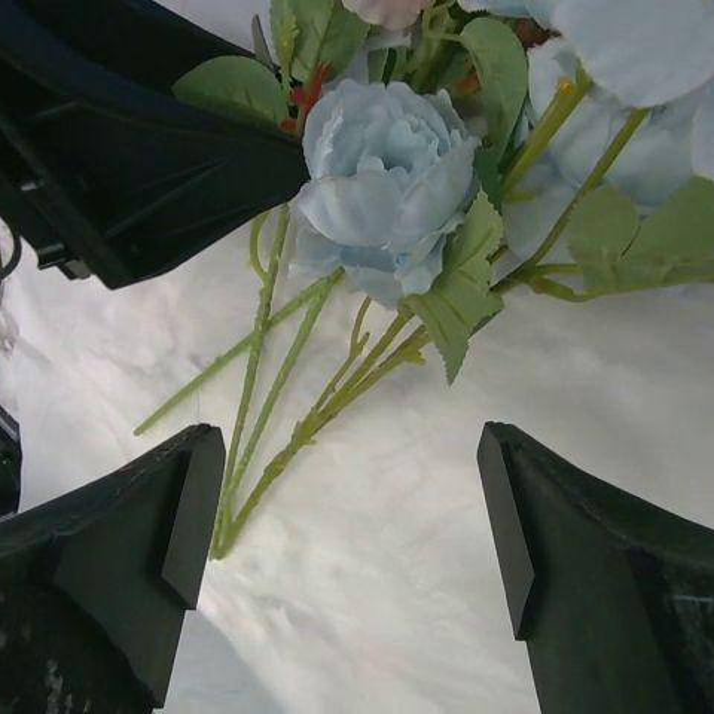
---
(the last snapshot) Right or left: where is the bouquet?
right

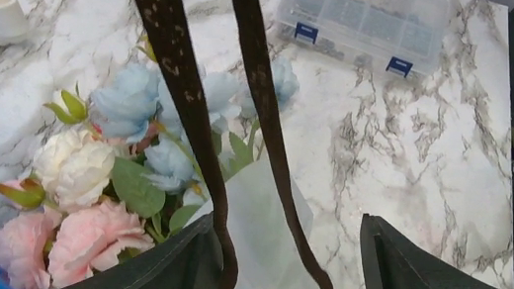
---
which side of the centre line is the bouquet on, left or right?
left

